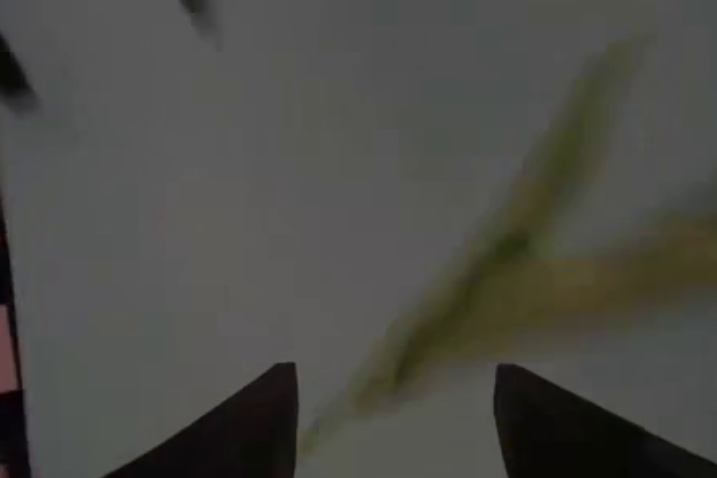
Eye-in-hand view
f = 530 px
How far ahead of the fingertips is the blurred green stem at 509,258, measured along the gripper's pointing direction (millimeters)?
108 millimeters.
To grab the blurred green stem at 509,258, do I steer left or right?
Right.
